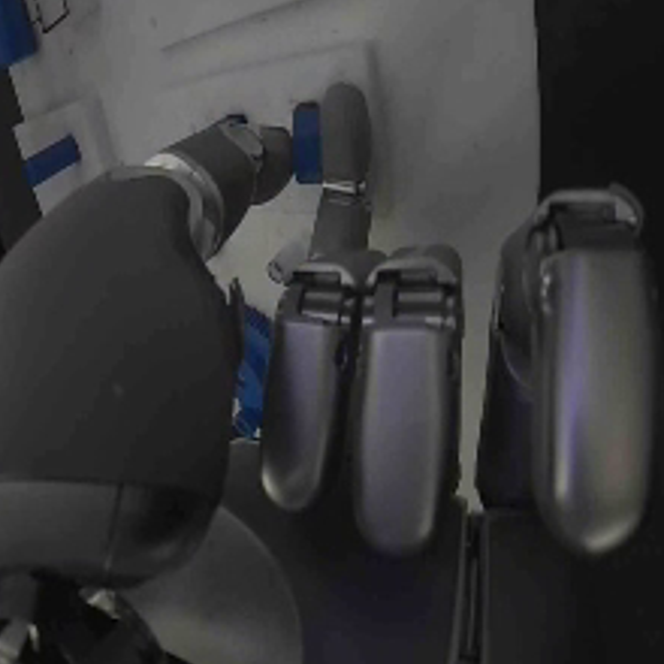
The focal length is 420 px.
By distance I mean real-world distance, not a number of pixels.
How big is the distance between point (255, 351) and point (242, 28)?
5.17 inches

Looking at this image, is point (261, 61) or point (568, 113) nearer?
point (568, 113)

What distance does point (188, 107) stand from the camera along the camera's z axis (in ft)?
0.527

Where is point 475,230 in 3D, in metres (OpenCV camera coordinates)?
(0.052, -0.027, 0.142)

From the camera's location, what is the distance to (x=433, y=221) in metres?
0.147

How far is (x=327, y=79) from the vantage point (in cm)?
12.7

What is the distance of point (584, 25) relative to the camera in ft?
0.315

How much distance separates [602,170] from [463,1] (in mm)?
63

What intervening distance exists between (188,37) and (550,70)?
13.9cm

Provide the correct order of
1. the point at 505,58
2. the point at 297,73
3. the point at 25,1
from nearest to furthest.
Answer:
1. the point at 505,58
2. the point at 297,73
3. the point at 25,1

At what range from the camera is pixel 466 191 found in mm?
135

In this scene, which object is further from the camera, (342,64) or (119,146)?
(119,146)

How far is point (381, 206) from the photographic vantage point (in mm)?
153

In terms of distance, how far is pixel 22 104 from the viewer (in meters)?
0.259

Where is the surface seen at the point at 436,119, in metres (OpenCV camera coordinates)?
(0.036, -0.055, 0.127)

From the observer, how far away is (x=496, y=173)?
0.128 meters

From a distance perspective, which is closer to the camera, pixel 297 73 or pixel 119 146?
pixel 297 73

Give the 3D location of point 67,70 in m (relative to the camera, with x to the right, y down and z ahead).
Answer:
(-0.173, -0.133, 0.205)

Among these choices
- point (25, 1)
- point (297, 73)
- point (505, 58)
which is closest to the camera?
point (505, 58)

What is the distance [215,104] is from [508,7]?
0.383 feet

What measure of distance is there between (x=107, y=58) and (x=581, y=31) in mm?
227

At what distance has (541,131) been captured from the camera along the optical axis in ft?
0.392
